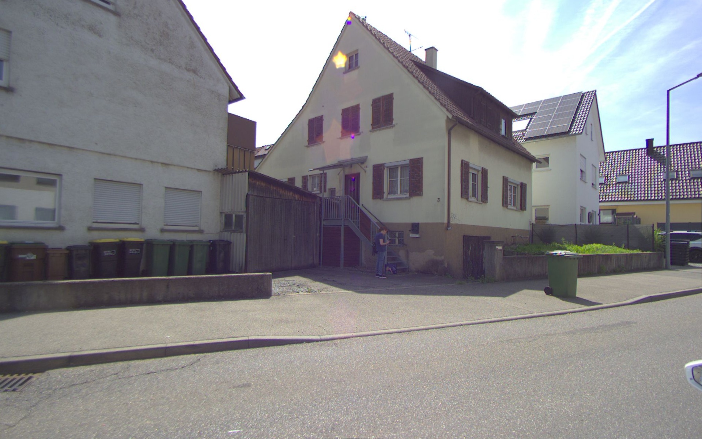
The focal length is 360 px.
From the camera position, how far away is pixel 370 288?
9.23 metres

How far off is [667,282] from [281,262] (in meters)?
12.2

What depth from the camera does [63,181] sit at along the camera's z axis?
9084 millimetres

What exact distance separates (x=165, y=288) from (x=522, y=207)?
54.4ft

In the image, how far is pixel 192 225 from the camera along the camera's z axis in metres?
12.0

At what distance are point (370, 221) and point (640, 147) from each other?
30.8 metres

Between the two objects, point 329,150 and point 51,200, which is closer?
point 51,200

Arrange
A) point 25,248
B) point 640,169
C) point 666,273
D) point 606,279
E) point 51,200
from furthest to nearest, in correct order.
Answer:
point 640,169, point 666,273, point 606,279, point 51,200, point 25,248

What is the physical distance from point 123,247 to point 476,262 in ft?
39.1

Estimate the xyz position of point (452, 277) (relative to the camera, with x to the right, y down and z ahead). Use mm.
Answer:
(3210, 1728, 11732)

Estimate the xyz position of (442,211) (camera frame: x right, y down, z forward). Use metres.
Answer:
(3.02, -0.36, 12.30)

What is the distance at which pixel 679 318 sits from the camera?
21.6 feet

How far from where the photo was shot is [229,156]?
43.1ft

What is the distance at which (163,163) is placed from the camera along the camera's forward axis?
11.1m

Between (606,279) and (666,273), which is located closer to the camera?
(606,279)

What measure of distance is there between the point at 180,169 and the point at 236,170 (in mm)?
2203

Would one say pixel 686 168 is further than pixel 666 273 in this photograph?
Yes

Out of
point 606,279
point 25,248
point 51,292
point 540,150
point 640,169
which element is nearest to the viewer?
point 51,292

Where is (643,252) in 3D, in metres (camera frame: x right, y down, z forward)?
(12.06, 1.22, 14.98)

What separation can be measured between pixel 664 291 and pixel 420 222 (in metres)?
6.83

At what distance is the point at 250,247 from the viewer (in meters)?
12.0

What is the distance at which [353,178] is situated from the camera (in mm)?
15535

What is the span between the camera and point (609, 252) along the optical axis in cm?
1359
